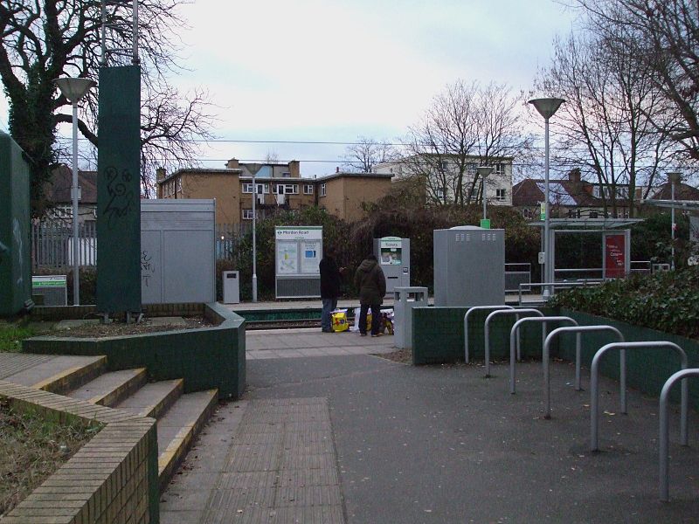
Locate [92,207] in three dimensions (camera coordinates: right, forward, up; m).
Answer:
(-16.46, 47.72, 3.49)

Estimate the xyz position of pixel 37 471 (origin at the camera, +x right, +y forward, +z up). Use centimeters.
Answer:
(-153, 365, -102)

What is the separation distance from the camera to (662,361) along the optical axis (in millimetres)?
8242

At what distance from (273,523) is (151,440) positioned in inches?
44.1

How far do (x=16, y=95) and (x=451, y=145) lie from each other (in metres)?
24.4

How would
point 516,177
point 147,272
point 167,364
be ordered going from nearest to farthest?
point 167,364 → point 147,272 → point 516,177

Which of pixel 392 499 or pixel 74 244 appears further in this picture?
pixel 74 244

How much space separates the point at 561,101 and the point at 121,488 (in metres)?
15.0

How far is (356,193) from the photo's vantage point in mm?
50188

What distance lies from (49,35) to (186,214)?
33.3 feet

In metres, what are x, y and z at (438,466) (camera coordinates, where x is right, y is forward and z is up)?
(0.72, 6.09, -1.67)

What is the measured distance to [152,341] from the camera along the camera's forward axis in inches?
335

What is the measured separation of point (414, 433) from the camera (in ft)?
23.5

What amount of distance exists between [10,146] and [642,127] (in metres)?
21.5

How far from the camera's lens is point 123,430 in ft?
13.7

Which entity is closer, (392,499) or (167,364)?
(392,499)

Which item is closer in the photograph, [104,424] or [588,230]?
[104,424]

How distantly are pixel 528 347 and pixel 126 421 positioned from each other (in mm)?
8210

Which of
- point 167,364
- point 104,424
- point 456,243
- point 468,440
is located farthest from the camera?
point 456,243

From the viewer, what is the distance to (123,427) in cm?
423

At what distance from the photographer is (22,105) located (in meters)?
23.9

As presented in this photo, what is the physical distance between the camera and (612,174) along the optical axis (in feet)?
98.1

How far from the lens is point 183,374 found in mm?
8656
